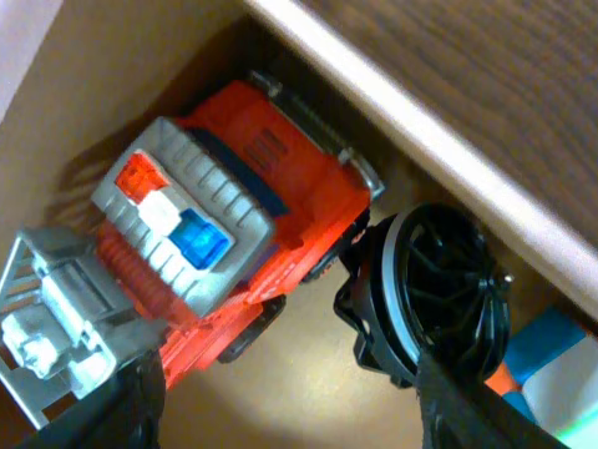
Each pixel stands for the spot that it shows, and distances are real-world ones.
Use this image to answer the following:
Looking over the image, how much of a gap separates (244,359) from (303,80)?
115mm

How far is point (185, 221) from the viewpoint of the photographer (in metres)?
0.099

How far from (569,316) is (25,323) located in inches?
6.36

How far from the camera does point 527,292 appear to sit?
0.466 feet

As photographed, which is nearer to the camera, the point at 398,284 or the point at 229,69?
the point at 398,284

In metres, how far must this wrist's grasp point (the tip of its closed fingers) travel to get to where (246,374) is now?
0.085

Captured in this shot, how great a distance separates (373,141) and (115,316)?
101mm

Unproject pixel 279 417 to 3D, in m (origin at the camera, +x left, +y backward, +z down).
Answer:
(0.008, -0.172, 0.082)

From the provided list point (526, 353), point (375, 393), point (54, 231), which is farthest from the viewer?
point (375, 393)

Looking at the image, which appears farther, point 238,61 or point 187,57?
point 238,61

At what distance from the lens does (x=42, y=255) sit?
9.5cm

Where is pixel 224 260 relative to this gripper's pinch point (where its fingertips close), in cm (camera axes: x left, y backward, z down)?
(1.3, -0.4, -2.6)

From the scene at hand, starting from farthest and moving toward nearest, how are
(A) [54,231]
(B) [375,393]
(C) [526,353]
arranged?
(B) [375,393]
(C) [526,353]
(A) [54,231]

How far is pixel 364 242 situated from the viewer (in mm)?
130

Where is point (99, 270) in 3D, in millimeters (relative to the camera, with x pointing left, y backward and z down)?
(52, -103, 12)

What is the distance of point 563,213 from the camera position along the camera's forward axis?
137 mm

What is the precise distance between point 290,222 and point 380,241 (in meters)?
0.027

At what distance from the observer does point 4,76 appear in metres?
0.069

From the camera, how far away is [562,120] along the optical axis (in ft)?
0.437

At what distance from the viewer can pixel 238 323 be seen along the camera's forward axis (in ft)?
0.430

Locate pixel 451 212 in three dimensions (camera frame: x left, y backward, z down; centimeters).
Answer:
(-4.5, -12.3, -0.4)

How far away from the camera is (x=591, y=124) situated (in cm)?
13.2

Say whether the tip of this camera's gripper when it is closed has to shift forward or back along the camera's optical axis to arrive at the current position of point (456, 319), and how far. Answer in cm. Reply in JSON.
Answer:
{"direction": "forward", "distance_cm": 2.1}

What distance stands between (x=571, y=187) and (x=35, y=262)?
0.527 feet

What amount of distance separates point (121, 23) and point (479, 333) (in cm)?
11.8

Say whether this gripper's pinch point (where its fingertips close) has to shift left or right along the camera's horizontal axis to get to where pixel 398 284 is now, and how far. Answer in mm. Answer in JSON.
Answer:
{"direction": "right", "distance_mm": 32}
